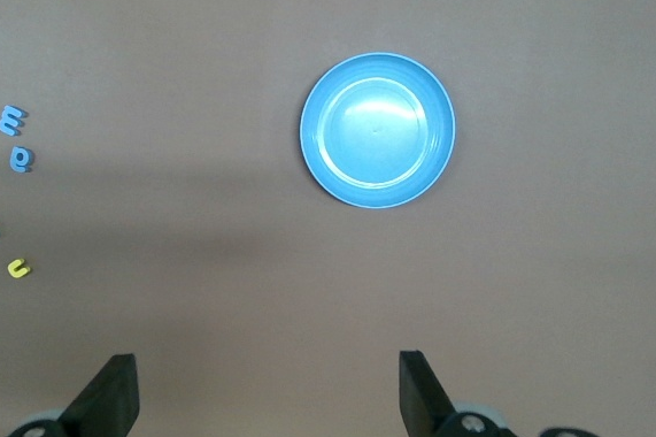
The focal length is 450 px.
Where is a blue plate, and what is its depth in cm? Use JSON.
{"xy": [377, 133], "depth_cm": 58.2}
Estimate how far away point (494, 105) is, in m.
0.57
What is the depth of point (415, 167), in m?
0.58
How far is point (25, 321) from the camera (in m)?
0.64
